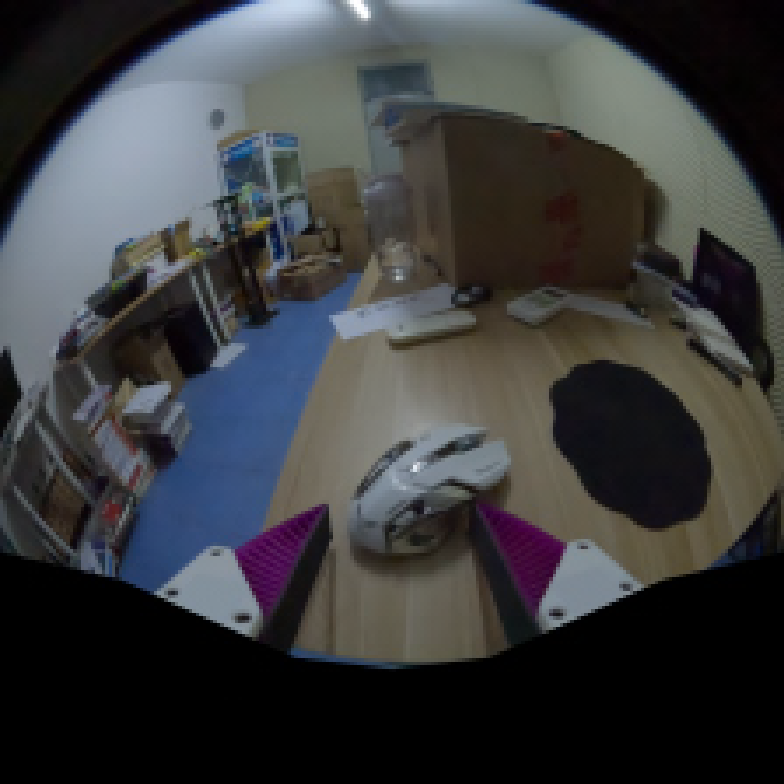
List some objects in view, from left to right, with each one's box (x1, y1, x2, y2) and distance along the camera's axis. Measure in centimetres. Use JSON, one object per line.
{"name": "large cardboard box", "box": [112, 326, 186, 399], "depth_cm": 141.5}
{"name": "book stack", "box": [122, 382, 192, 462], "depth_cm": 111.3}
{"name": "white paper sheet", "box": [210, 343, 245, 368], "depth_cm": 202.2}
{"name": "large cardboard box", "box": [276, 256, 346, 301], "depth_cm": 244.2}
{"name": "large cardboard box", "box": [308, 168, 368, 228], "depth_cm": 265.6}
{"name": "white paper sheet", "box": [329, 284, 455, 340], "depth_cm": 45.0}
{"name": "large cardboard box", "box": [336, 206, 371, 273], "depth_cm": 288.4}
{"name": "clear plastic jar", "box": [364, 175, 416, 284], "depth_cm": 49.8}
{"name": "white power strip", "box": [385, 312, 476, 346], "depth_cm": 38.9}
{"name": "large cardboard box", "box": [402, 116, 644, 287], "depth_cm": 39.0}
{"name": "white calculator", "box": [508, 287, 570, 326], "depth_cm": 39.8}
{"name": "white paper sheet", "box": [567, 294, 654, 329], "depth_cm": 42.8}

